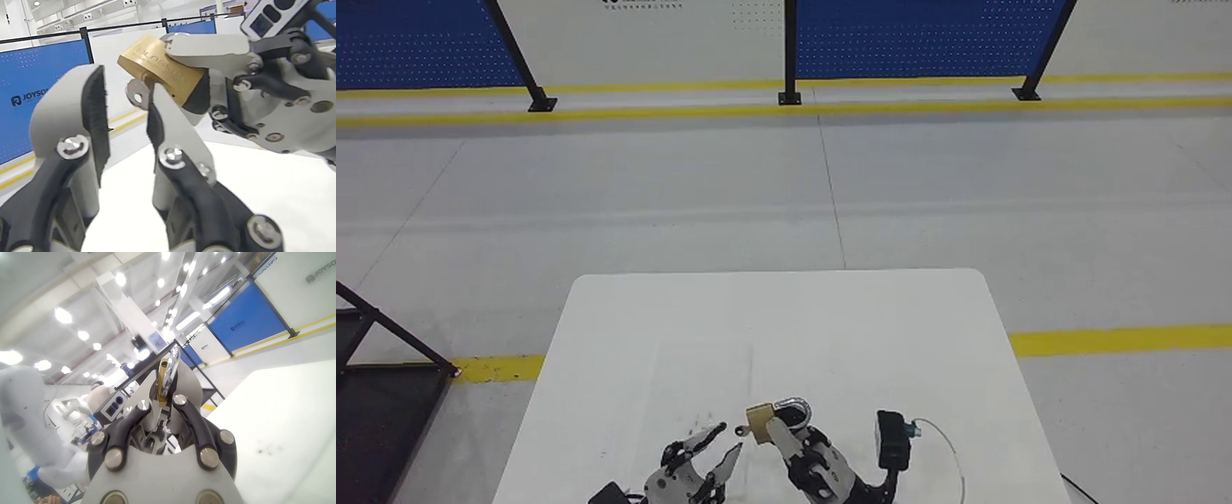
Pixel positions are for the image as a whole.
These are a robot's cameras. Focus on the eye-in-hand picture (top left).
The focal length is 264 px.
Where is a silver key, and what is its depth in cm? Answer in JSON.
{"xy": [137, 91], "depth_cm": 15.7}
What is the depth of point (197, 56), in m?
0.152
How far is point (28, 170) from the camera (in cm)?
219.0
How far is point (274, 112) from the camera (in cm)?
15.9
